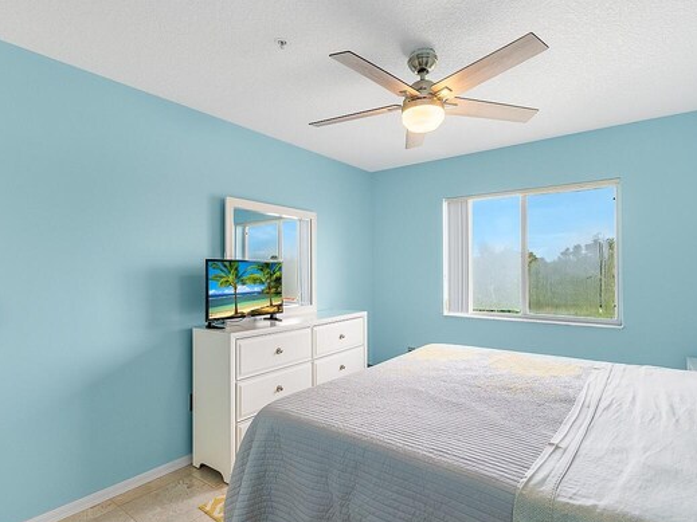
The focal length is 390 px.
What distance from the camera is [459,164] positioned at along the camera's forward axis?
13.5 ft

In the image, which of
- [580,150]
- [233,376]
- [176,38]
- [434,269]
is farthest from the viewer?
[434,269]

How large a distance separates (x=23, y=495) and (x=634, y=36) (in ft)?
12.9

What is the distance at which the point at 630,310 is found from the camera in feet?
10.7

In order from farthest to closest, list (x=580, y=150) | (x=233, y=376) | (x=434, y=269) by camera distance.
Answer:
1. (x=434, y=269)
2. (x=580, y=150)
3. (x=233, y=376)

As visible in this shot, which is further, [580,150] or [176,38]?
[580,150]

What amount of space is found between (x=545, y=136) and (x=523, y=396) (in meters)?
2.62

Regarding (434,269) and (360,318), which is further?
(434,269)

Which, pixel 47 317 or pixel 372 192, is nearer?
pixel 47 317

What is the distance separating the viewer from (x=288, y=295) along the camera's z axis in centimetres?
354

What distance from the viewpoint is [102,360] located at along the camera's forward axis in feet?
7.56

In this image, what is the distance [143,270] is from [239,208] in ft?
2.92

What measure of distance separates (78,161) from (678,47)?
3.39 meters

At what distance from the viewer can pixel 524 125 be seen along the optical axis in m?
3.27

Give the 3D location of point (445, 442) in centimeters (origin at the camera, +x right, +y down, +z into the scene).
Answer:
(34, 64, 136)

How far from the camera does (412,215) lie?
14.5ft

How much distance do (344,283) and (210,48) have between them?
2707 millimetres

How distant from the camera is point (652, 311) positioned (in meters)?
3.19

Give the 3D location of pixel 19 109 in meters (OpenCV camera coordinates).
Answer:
(-1.75, -0.80, 2.01)

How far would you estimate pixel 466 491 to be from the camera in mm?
1130

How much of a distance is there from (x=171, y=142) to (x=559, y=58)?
2487mm

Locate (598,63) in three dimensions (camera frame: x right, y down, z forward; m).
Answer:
(1.43, -1.13, 2.28)

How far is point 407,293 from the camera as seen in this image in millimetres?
4446
